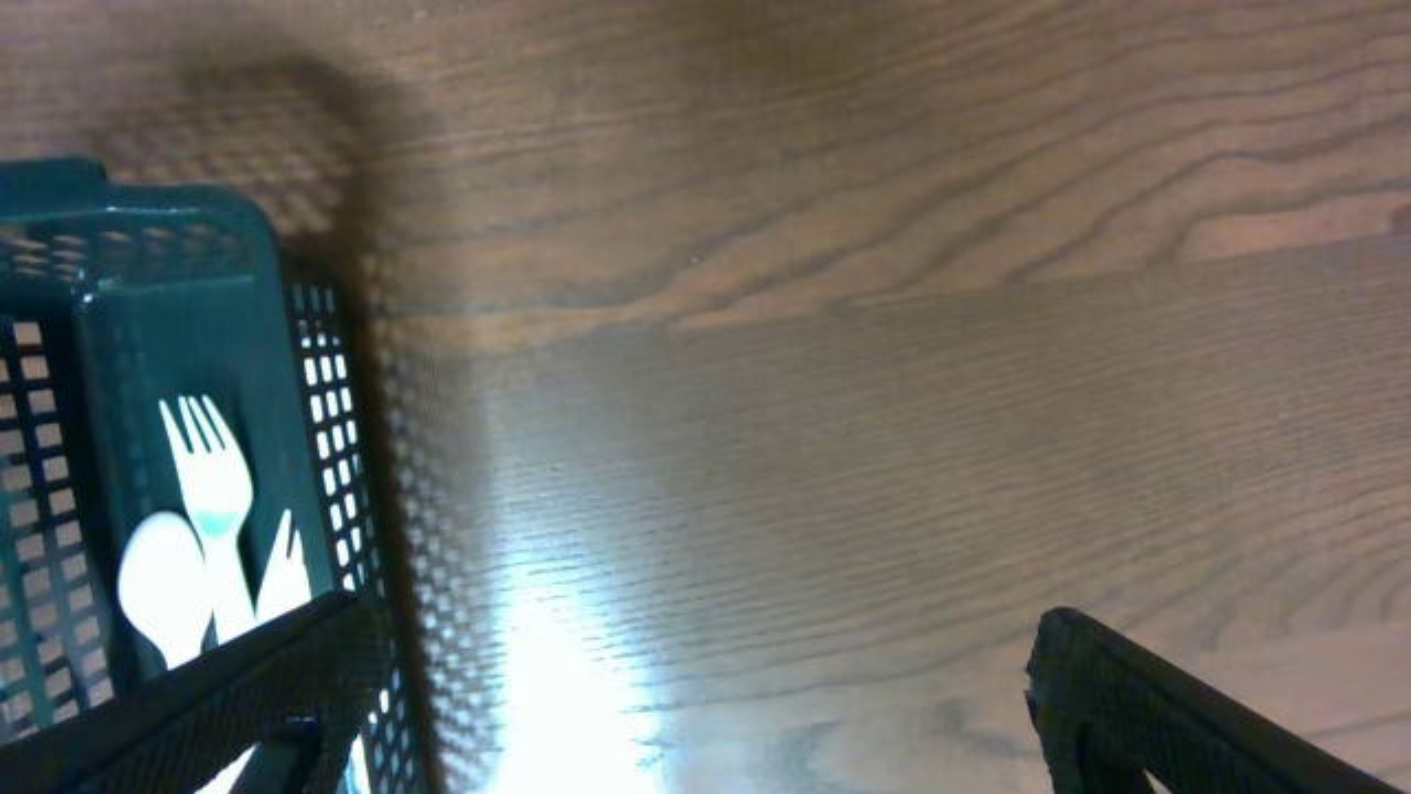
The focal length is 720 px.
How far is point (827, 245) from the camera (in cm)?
29.6
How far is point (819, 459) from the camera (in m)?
0.30
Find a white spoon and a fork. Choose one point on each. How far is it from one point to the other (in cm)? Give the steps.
White spoon: at (164, 594), depth ≈ 27.2 cm
Fork: at (212, 473), depth ≈ 27.4 cm
Difference across the image ≈ 4.9 cm
Depth difference = 27.4 − 27.2 = 0.2 cm
Total distance = √(difference across the image² + depth difference²) = √(4.9² + 0.2²) = 4.9 cm
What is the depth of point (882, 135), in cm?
29.3
